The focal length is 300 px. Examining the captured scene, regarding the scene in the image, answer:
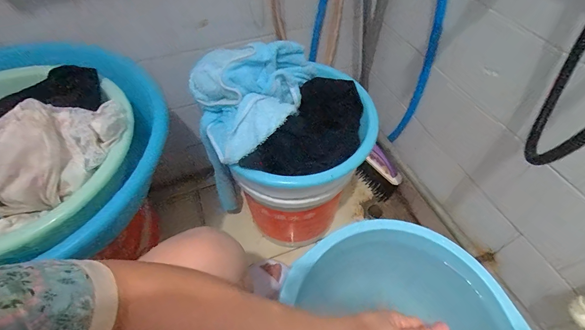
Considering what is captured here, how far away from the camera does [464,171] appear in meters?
0.664

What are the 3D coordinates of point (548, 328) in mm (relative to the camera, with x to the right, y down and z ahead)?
(487, 311, 571)

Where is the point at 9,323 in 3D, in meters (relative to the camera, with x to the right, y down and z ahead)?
(-0.186, 0.103, 0.198)

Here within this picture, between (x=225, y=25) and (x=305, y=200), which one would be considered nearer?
(x=305, y=200)

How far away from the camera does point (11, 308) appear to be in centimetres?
20.3

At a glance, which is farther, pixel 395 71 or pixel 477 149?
pixel 395 71

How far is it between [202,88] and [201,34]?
0.627 feet

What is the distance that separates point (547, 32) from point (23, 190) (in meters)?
0.759

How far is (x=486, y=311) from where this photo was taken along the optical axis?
1.471 ft

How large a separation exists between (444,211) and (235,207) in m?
0.565

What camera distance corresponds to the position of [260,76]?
0.548 meters

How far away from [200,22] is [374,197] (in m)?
0.702

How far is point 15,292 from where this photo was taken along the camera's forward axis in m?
0.213

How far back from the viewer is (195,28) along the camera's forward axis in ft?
2.083

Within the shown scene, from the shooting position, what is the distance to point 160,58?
2.213 ft

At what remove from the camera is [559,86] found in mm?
401

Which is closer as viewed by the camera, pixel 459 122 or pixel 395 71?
pixel 459 122

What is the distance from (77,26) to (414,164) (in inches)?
31.25

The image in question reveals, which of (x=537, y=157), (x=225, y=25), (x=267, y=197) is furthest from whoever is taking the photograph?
(x=225, y=25)

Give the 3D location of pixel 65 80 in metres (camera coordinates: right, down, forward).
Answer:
(-0.393, -0.147, 0.512)

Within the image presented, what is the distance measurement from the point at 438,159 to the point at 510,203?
0.186 metres

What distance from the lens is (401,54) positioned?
30.65 inches

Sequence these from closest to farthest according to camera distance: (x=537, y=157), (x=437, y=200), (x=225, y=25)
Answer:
(x=537, y=157) < (x=225, y=25) < (x=437, y=200)
